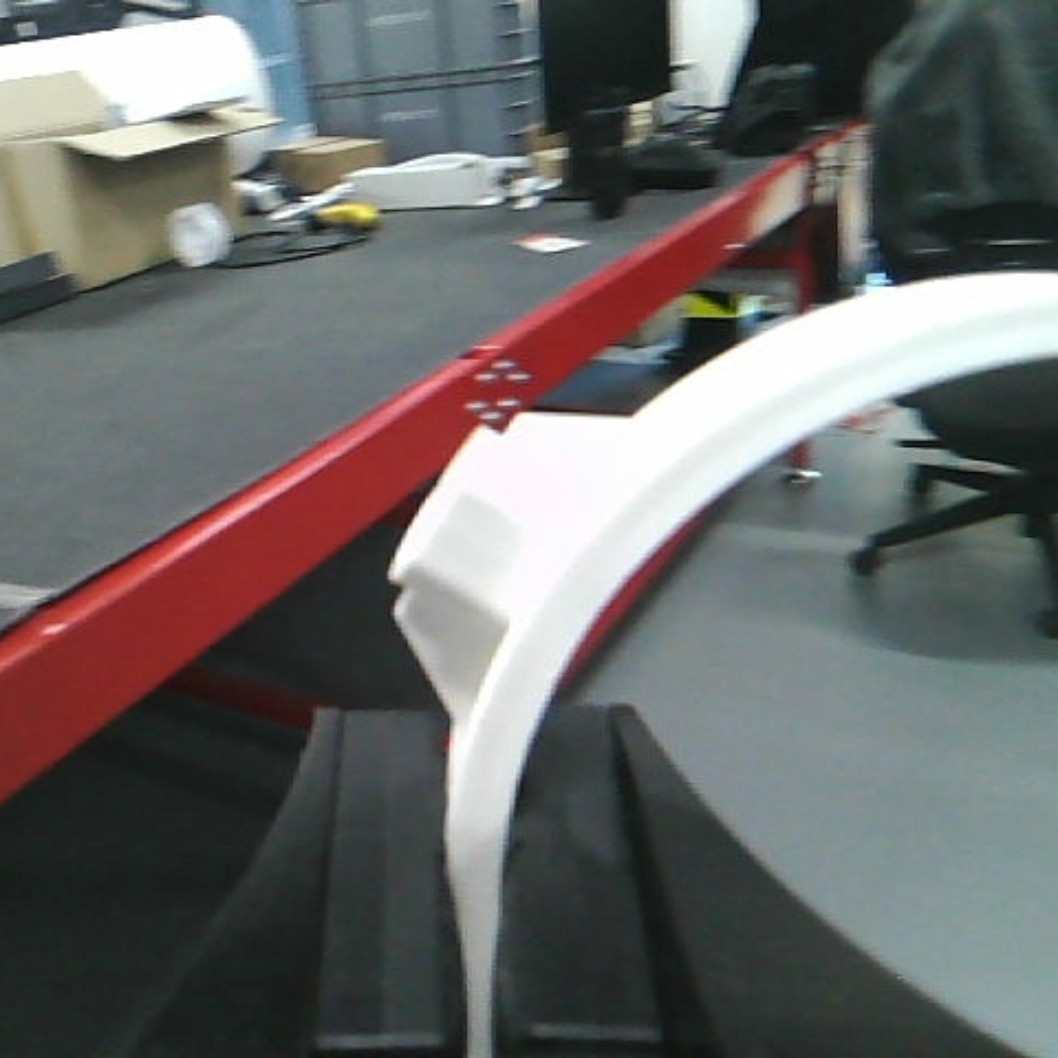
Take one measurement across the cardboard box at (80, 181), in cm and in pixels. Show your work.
True size ≈ 30.3 cm
Opposite edges: (65, 267), (96, 91)
Apparent size = √((96 − 65)² + (267 − 91)²) = 179 px
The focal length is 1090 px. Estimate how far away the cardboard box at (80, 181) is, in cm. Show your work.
Distance from the camera = focal length × true size ÷ apparent size = 1090 × 30.3 ÷ 179 = 184.5 cm
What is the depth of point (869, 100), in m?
2.093
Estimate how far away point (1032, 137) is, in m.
1.952
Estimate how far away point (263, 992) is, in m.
0.074
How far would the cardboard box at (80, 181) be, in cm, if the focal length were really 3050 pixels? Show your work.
Distance from the camera = focal length × true size ÷ apparent size = 3050 × 30.3 ÷ 179 = 516.3 cm
